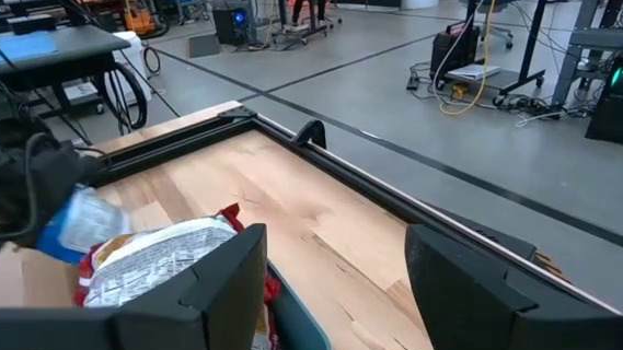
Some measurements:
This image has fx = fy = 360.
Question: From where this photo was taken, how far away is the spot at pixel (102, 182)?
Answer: 0.578 metres

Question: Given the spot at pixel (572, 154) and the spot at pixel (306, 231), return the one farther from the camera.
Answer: the spot at pixel (572, 154)

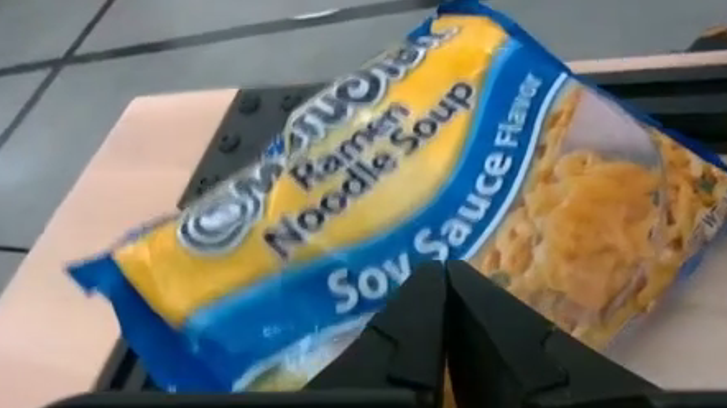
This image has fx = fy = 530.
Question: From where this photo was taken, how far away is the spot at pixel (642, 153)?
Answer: 0.157 metres

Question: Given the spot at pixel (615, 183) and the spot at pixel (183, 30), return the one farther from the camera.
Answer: the spot at pixel (183, 30)

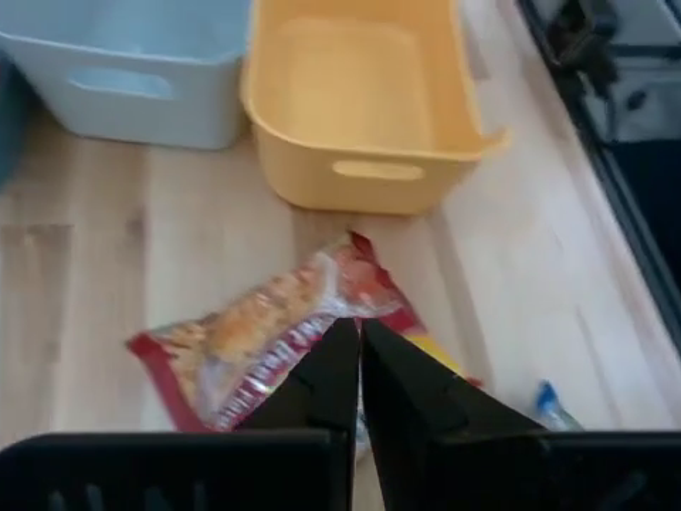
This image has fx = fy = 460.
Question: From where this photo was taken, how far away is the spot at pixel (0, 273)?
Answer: 0.264 metres

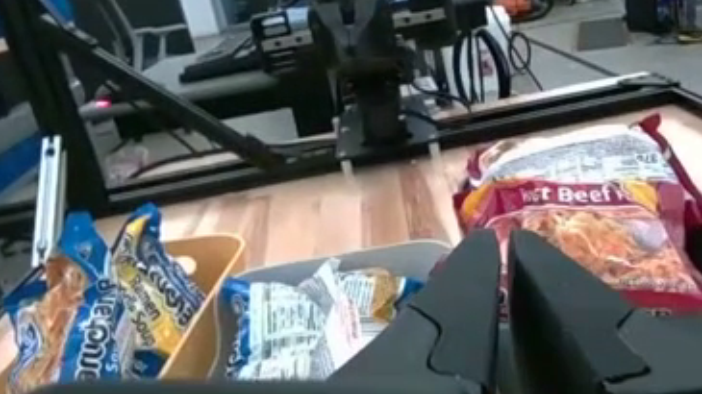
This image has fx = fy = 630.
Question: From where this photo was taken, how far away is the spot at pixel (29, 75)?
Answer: 0.725 metres

